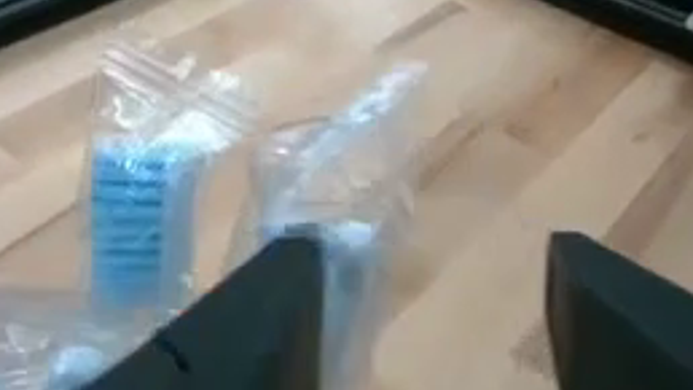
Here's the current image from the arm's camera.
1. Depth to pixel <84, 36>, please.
49 centimetres
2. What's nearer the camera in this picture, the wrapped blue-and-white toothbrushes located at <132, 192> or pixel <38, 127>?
The wrapped blue-and-white toothbrushes located at <132, 192>
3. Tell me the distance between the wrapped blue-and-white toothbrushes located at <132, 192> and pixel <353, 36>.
36 centimetres
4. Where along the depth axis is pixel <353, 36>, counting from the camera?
52 centimetres
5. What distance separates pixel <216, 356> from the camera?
7 centimetres
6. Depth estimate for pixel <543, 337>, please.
36 centimetres
